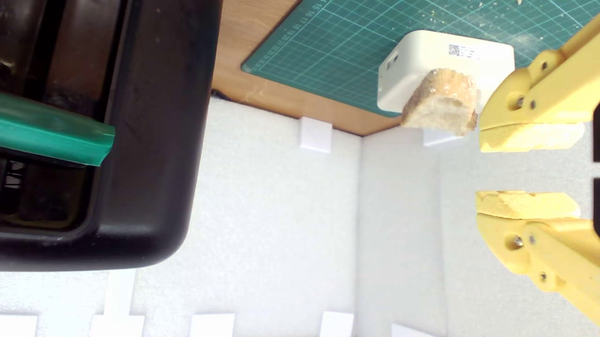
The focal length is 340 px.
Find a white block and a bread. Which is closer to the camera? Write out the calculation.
White block: pixel (315, 129), depth ≈ 71.0 cm
Bread: pixel (438, 109), depth ≈ 41.3 cm
Depths: 41.3 < 71.0
Closer to the camera: bread
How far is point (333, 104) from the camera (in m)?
0.625
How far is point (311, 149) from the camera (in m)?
0.707
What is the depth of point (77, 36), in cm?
18.6
